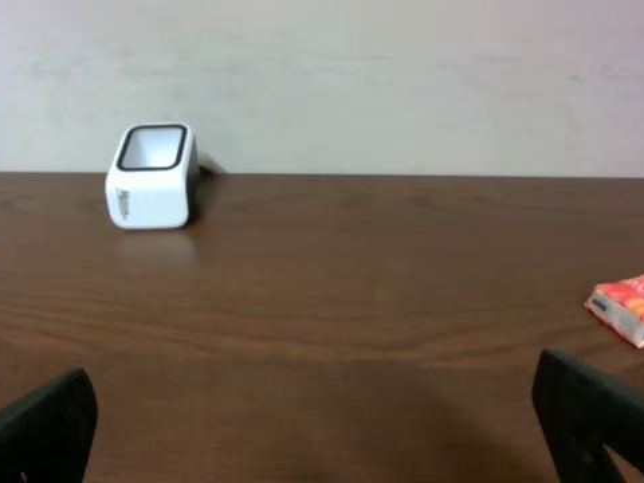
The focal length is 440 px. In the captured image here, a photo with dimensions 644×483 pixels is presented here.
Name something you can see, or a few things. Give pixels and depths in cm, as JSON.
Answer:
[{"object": "scanner", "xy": [153, 175], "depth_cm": 45.3}]

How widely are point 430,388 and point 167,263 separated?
0.894ft

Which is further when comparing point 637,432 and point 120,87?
point 120,87

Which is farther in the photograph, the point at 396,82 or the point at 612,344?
the point at 396,82

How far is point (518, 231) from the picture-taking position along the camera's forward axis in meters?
0.483

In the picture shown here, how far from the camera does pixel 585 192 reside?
0.566 metres

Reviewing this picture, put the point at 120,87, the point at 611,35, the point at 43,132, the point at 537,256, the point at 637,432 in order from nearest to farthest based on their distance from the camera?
the point at 637,432 → the point at 537,256 → the point at 611,35 → the point at 120,87 → the point at 43,132

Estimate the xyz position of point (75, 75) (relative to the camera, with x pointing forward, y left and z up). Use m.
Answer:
(0.554, 0.324, 0.218)

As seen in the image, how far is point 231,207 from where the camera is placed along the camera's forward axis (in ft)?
1.741

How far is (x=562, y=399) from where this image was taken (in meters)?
0.086

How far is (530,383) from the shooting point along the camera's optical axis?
1.004 feet

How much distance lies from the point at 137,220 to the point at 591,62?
1.819 feet

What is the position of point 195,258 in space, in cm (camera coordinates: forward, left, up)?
(43.5, 12.8, -1.7)

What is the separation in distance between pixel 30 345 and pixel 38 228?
0.206 metres

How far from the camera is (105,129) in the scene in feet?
1.937

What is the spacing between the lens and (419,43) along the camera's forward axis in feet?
1.695

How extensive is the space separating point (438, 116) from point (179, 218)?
34.5 cm

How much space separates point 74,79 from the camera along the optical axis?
55.6 cm
